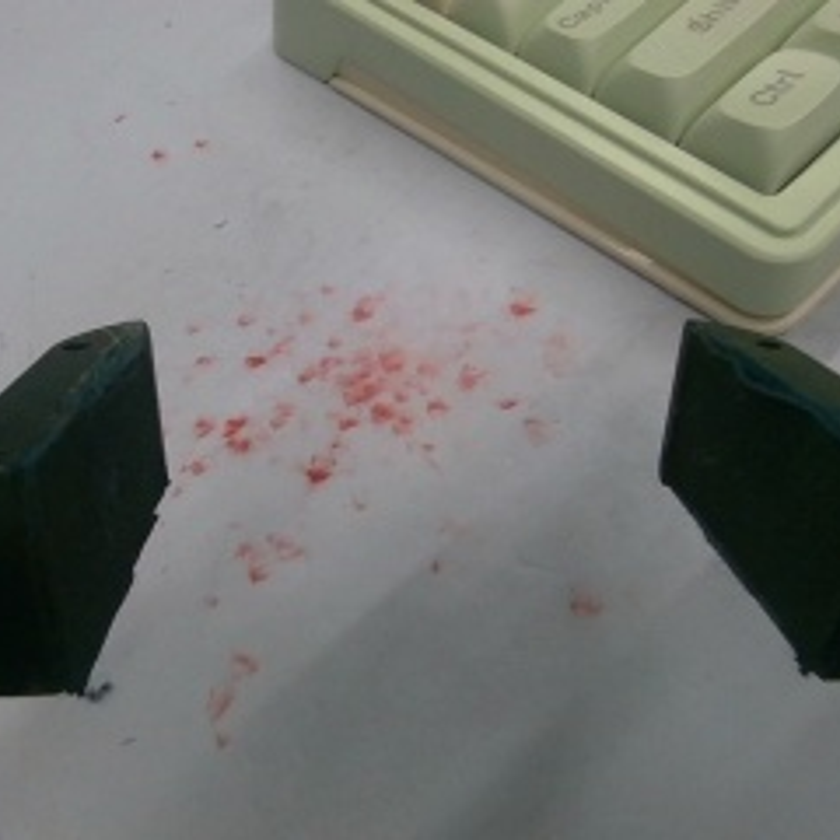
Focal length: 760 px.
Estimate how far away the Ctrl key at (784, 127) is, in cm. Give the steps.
Physical size ≈ 1.6 cm
Opposite edges: (742, 82), (811, 156)
Size in pixels = √((811 − 742)² + (156 − 82)²) = 101 px
Depth = focal length × physical size / size in pixels = 760 × 1.6 / 101 = 12.0 cm
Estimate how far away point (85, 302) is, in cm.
17.9
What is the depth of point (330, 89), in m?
0.193
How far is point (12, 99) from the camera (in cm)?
23.0
